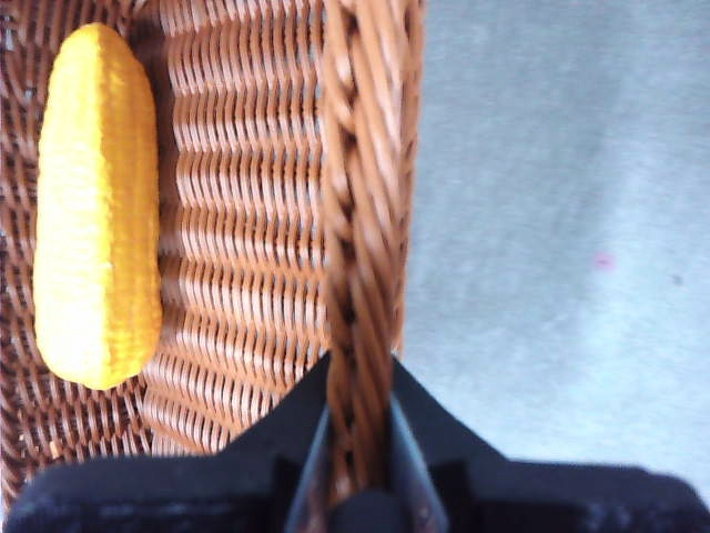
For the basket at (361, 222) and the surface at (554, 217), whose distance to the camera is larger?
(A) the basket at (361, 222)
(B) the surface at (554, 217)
B
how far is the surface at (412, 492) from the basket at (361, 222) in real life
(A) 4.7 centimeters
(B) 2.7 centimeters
A
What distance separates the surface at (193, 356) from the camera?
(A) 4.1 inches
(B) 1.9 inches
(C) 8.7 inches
C
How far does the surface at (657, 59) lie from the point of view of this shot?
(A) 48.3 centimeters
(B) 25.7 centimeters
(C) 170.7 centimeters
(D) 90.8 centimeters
B
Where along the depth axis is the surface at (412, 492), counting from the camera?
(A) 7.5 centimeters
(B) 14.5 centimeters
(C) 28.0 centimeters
A
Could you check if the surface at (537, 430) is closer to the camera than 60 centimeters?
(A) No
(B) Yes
B
